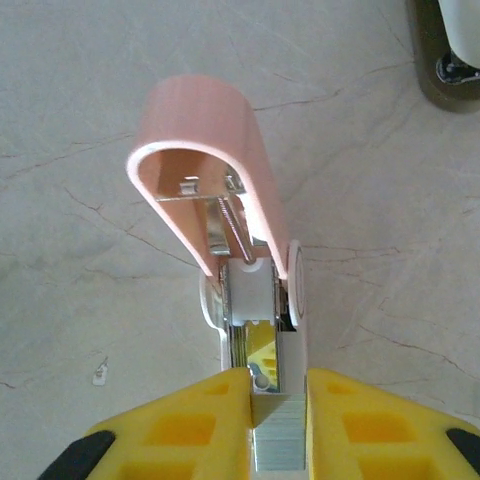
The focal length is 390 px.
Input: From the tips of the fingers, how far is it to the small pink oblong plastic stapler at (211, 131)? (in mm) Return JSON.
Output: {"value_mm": 62}
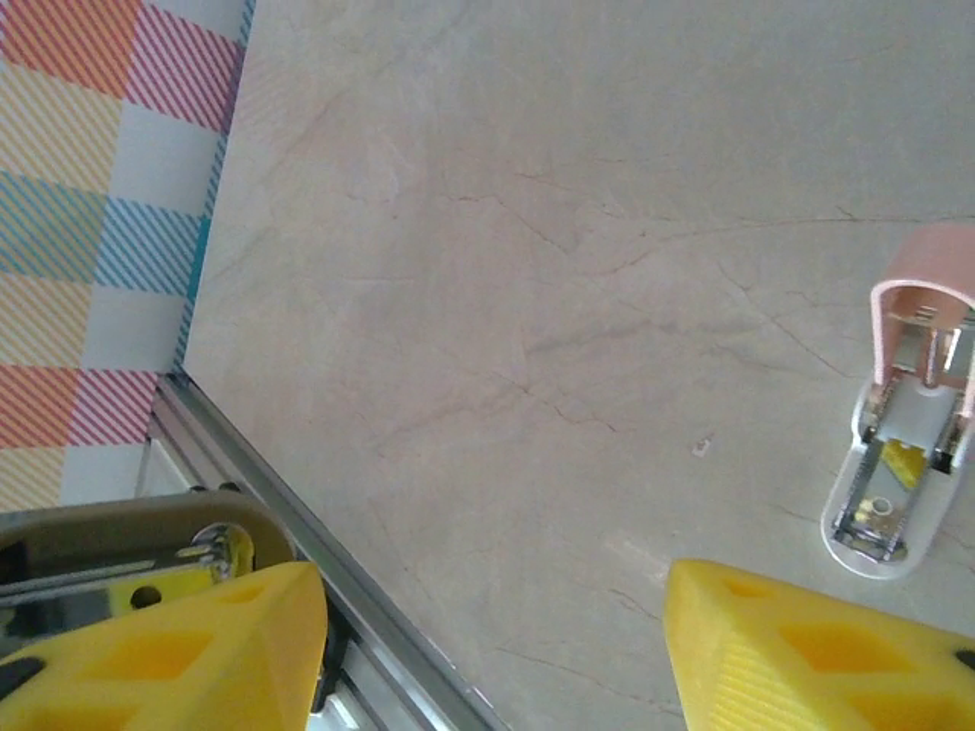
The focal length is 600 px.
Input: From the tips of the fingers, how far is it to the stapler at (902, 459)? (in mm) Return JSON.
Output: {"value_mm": 143}
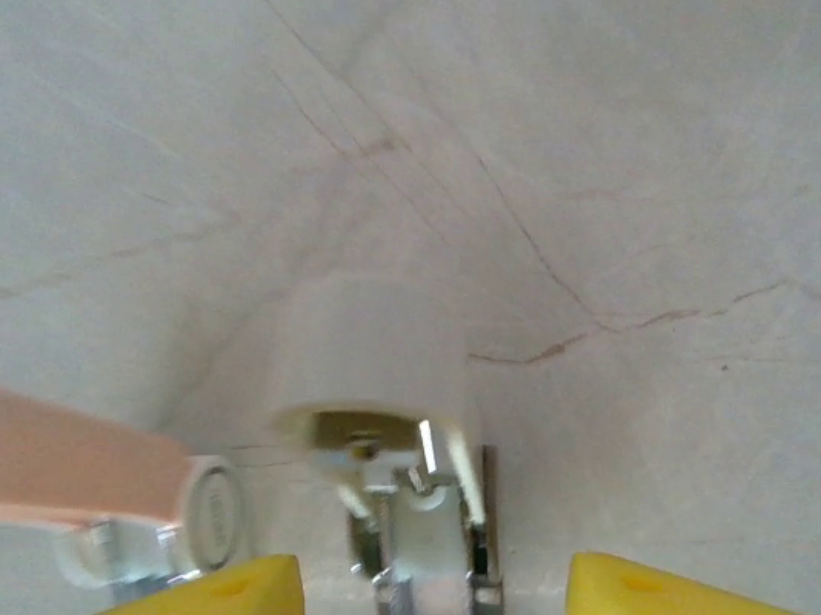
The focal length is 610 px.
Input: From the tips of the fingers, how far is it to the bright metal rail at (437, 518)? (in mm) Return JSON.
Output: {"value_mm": 19}
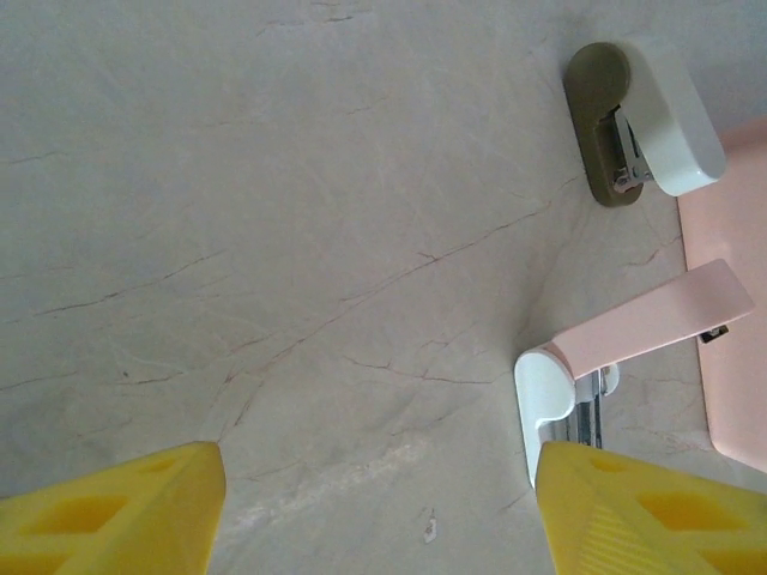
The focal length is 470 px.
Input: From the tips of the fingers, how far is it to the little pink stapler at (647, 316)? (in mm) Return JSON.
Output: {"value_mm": 87}
